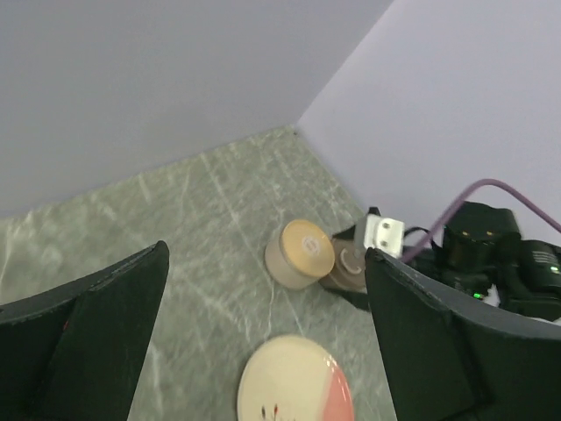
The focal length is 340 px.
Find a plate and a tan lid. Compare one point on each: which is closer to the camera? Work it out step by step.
Plate: pixel (293, 381), depth ≈ 53.7 cm
Tan lid: pixel (307, 246), depth ≈ 63.0 cm
Compare the depths: 53.7 < 63.0
Closer: plate
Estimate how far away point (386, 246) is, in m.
0.36
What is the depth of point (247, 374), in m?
0.50
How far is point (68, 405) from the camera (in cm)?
8.2
